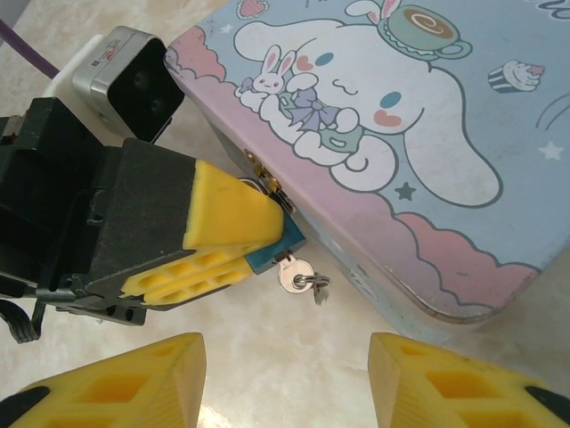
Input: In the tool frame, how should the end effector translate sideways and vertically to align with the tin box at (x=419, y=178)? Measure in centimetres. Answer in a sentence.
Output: In the gripper's frame, pointing the fingers straight at the tin box at (x=419, y=178) calls for a shift of 4.0 cm right and 3.7 cm up.
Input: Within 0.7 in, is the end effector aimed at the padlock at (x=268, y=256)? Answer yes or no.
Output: Yes
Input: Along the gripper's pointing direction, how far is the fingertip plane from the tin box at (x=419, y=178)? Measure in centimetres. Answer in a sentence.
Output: The forward offset of the tin box at (x=419, y=178) from the gripper's fingertips along the gripper's pointing direction is 3.2 cm.
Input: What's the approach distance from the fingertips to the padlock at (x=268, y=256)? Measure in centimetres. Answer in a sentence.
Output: The gripper's remaining advance to be level with the padlock at (x=268, y=256) is 4.8 cm.
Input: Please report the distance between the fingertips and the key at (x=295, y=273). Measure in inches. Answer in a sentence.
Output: The separation between the fingertips and the key at (x=295, y=273) measures 1.9 in.
